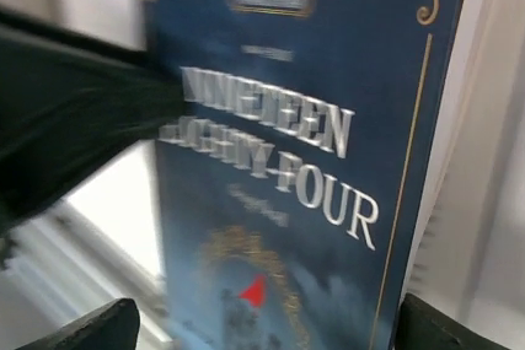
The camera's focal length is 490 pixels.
remaining stroke from the fingertips to the book at pixel [309, 55]:
46 millimetres
side shift to align with the book at pixel [309, 55]:
right 14 millimetres
